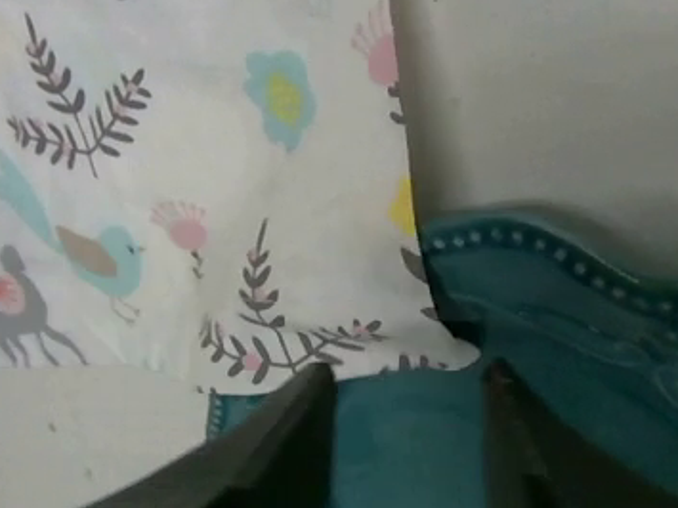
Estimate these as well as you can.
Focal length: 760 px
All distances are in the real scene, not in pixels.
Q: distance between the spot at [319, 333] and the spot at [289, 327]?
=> about 0.012 metres
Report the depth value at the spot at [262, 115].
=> about 0.205 metres
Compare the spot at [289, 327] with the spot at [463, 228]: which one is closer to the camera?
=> the spot at [463, 228]
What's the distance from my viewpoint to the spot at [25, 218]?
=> about 0.294 metres
